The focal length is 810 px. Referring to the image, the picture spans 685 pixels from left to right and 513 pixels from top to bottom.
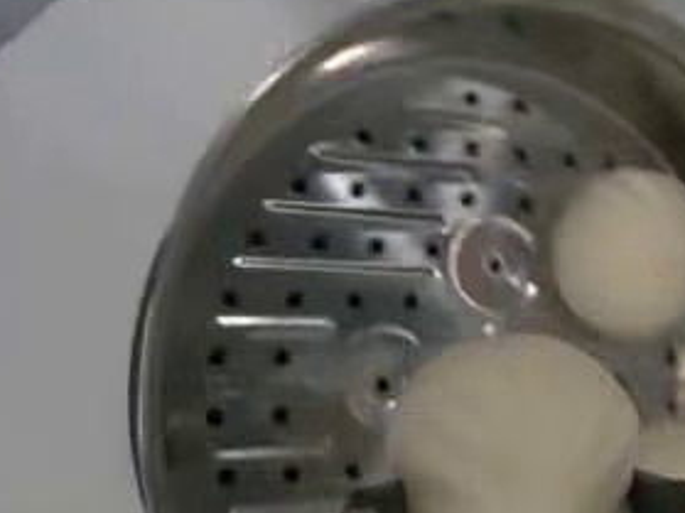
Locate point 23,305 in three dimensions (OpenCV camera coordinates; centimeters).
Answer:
(-16.2, 2.7, 45.2)

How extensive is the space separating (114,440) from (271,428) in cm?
16.0

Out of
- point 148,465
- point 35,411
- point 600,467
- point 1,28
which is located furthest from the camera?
point 1,28

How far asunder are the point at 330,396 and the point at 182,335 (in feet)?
0.20

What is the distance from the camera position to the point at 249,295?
32.7cm

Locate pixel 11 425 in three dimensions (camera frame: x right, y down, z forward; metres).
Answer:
(-0.166, 0.087, 0.441)

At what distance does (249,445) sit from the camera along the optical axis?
12.60 inches

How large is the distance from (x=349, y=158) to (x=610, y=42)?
0.12 m

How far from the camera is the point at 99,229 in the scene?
466mm

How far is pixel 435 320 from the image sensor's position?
345 mm

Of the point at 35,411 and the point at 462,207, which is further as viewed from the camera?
the point at 35,411

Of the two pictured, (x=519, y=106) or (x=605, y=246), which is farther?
(x=519, y=106)

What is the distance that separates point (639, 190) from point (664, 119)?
0.05m

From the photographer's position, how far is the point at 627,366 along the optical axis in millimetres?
359

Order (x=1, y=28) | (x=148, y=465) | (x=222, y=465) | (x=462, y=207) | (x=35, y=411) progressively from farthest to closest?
(x=1, y=28), (x=35, y=411), (x=462, y=207), (x=222, y=465), (x=148, y=465)

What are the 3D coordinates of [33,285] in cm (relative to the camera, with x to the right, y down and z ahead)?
(-15.8, 1.6, 45.4)

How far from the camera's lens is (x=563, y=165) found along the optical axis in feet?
1.21

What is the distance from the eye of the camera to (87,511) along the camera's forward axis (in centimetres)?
44.3

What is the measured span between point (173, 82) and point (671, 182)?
0.29 m

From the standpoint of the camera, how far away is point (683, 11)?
580 millimetres

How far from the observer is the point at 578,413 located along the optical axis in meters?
0.22

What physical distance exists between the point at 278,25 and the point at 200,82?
0.06 meters

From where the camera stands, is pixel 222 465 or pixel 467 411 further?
pixel 222 465
